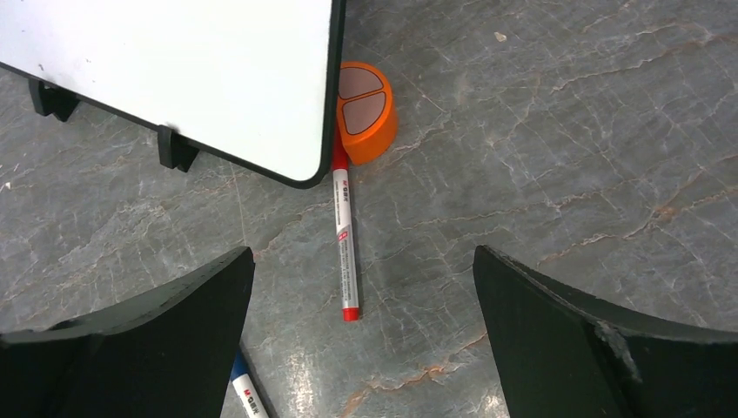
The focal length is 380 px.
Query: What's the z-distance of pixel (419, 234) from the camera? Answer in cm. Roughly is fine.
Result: ~24 centimetres
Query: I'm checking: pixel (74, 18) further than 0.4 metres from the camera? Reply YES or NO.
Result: NO
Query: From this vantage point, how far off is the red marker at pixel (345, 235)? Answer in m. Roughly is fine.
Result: ~0.24 metres
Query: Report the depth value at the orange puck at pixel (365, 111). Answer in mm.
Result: ~238 millimetres
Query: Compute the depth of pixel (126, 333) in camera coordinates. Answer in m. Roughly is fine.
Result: ~0.07 metres
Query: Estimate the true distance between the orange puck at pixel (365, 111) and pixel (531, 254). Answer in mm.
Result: ~134 millimetres
